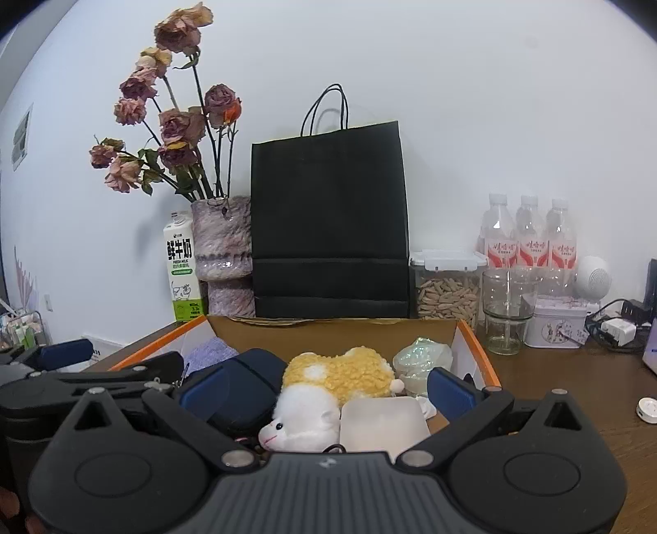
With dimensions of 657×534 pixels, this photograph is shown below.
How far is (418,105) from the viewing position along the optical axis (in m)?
0.46

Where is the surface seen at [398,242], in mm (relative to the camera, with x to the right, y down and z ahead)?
(98, -78, 424)

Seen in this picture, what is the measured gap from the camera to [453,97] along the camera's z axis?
436 mm

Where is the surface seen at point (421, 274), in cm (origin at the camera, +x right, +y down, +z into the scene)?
(13.4, -3.3, 43.4)

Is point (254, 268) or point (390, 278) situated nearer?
point (390, 278)

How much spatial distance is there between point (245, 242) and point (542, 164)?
1.858ft

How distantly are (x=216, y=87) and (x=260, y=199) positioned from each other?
21.1 cm

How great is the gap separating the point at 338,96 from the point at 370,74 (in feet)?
0.26

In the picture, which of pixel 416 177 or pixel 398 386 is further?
pixel 416 177

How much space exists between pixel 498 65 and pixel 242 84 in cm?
53.6

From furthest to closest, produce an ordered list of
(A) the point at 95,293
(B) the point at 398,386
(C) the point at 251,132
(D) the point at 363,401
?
1. (A) the point at 95,293
2. (C) the point at 251,132
3. (B) the point at 398,386
4. (D) the point at 363,401

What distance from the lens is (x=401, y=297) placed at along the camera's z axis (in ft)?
1.46

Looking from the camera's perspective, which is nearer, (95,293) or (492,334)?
(492,334)

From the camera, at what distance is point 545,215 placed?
16.83 inches

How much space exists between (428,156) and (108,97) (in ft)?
3.36

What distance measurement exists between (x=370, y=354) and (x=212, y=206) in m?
0.38

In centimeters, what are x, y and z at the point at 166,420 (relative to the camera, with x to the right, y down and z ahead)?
(-4.1, 3.1, 6.5)

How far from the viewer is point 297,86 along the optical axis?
1.672 ft

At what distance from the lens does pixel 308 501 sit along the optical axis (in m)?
0.04

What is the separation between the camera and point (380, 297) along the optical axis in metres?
0.46

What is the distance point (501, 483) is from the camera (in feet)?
0.14

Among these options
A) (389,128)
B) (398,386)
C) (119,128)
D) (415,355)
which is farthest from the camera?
(119,128)

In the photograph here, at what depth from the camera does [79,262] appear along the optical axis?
87.2cm
